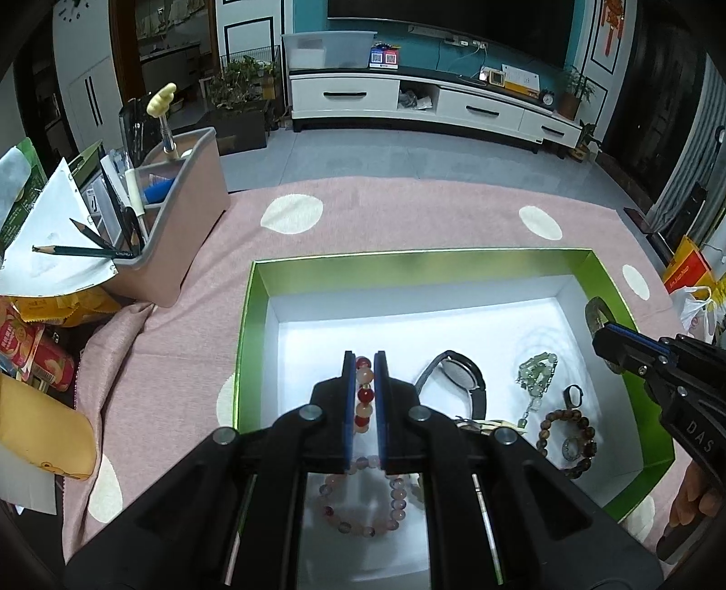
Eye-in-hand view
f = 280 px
### Let me know whether the point at <132, 219> is farther from the camera than 3 inches.
a) No b) Yes
b

### How far from the point at <463, 84> is the point at <592, 235>?
a) 115 inches b) 165 inches c) 81 inches d) 56 inches
d

### Could you estimate how much farther the point at <592, 235> is from the camera than the point at <497, 259>?
a) 3 inches b) 5 inches
b

### Which one is closer up, the point at <245, 254> or the point at <458, 105>?
a) the point at <458, 105> b) the point at <245, 254>
b

